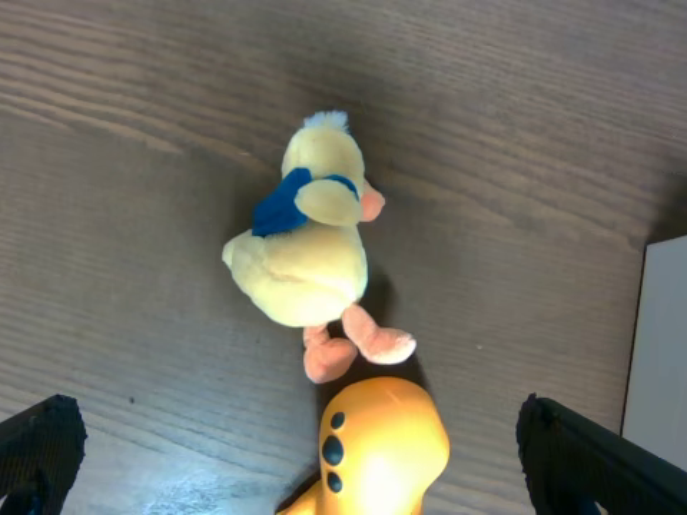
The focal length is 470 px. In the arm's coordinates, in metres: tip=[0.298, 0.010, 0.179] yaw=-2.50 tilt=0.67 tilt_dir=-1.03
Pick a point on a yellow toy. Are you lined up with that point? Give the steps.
Yellow toy: at (385, 445)
Spot straight below the gripper: (267, 378)
Gap right in the picture ~ 0.054 m
Gap up in the picture ~ -0.028 m
Picture right, in the arm's axes = (cos(yaw), sin(yaw)) = (cos(-2.50), sin(-2.50)) = (-0.801, -0.598)
Picture up, in the arm's axes = (-sin(yaw), cos(yaw)) = (0.598, -0.801)
Move = gap right * picture right + gap up * picture up = 0.054 * (-0.801, -0.598) + (-0.028) * (0.598, -0.801) = (-0.060, -0.010) m
Goal = tip + move = (0.298, 0.010) + (-0.060, -0.010) = (0.238, 0.000) m
Length of the move = sqrt((-0.060)**2 + (-0.010)**2) = 0.061 m
Lined up (within 0.02 m)? 0.061 >= 0.02, so no
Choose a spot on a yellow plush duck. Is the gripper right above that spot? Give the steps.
Yellow plush duck: at (296, 263)
Spot straight below the gripper: (267, 378)
Gap right in the picture ~ 0.011 m
Gap up in the picture ~ 0.058 m
Picture right, in the arm's axes = (cos(yaw), sin(yaw)) = (cos(-2.50), sin(-2.50)) = (-0.801, -0.598)
Picture up, in the arm's axes = (-sin(yaw), cos(yaw)) = (0.598, -0.801)
Move = gap right * picture right + gap up * picture up = 0.011 * (-0.801, -0.598) + 0.058 * (0.598, -0.801) = (0.026, -0.053) m
Goal = tip + move = (0.298, 0.010) + (0.026, -0.053) = (0.324, -0.043) m
Length of the move = sqrt(0.026**2 + (-0.053)**2) = 0.059 m
Lined up (within 0.02 m)? 0.059 >= 0.02, so no
